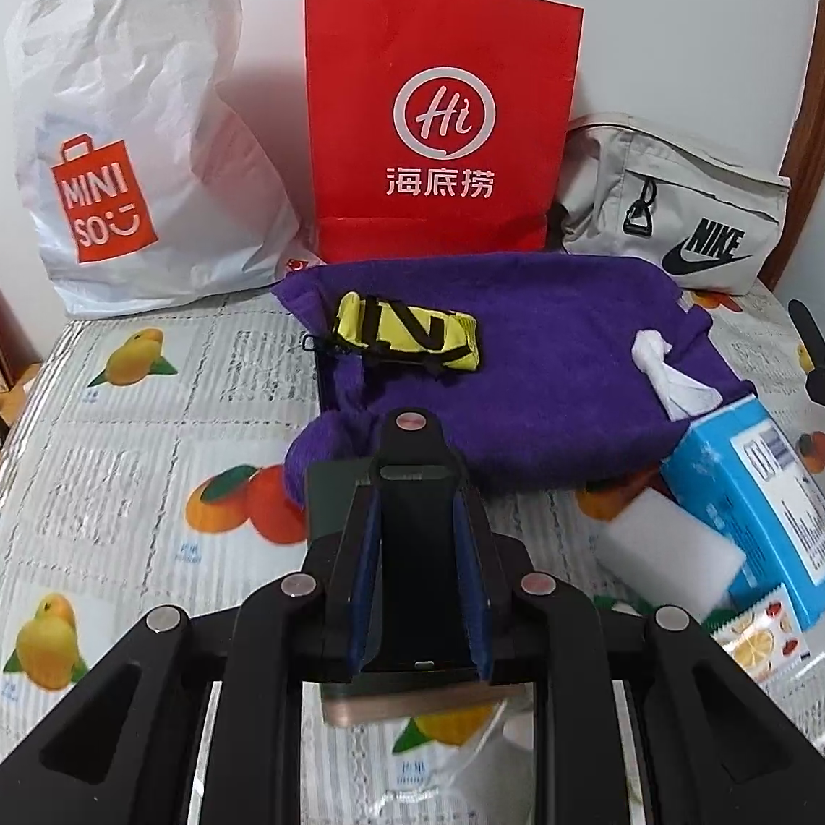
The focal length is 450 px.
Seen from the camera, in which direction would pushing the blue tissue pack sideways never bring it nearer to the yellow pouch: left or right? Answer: Right
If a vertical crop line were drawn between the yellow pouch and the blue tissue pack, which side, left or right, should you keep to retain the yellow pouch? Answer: Left
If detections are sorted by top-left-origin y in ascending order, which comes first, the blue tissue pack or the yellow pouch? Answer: The yellow pouch
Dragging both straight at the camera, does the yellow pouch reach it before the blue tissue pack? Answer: No
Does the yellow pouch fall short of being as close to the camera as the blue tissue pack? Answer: Yes
